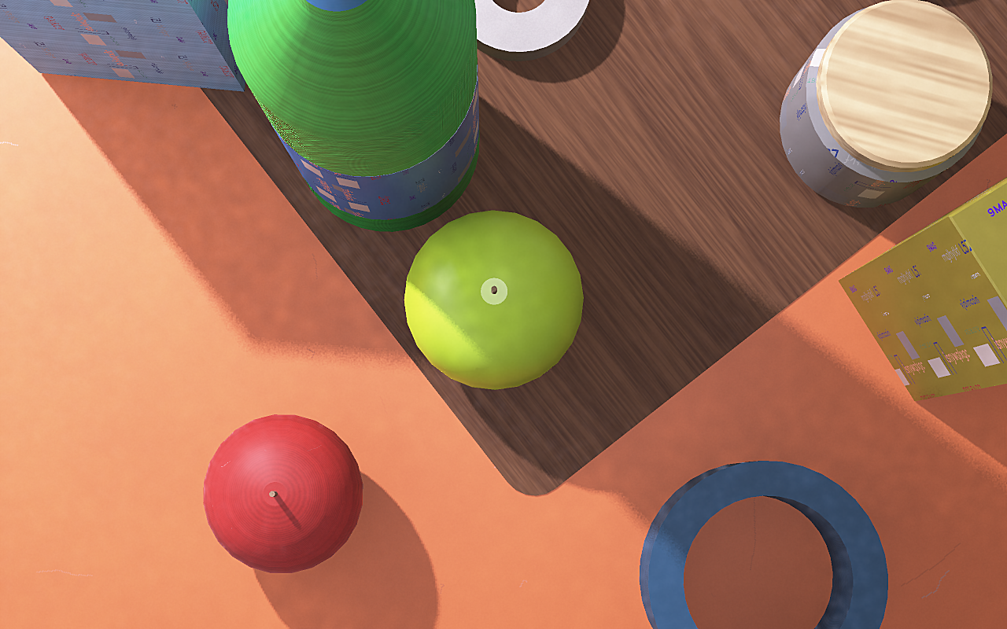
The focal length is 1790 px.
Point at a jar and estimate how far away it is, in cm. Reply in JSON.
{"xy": [886, 103], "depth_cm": 76.9}
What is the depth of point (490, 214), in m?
0.807
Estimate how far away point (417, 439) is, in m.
0.852
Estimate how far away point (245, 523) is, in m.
0.785
